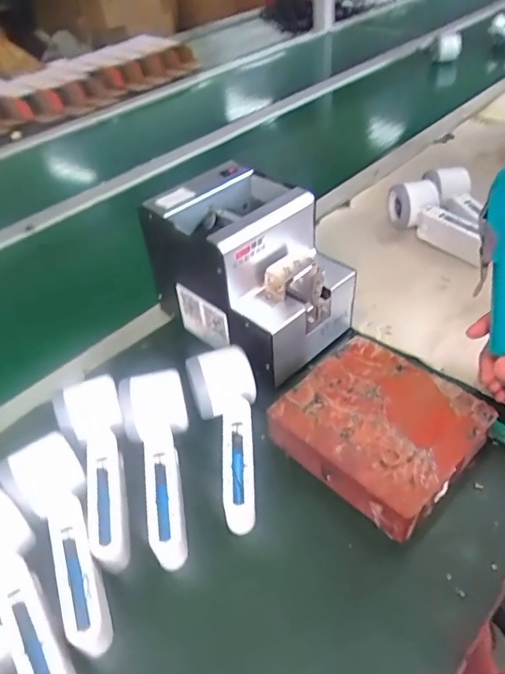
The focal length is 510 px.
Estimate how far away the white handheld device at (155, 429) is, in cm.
42.3
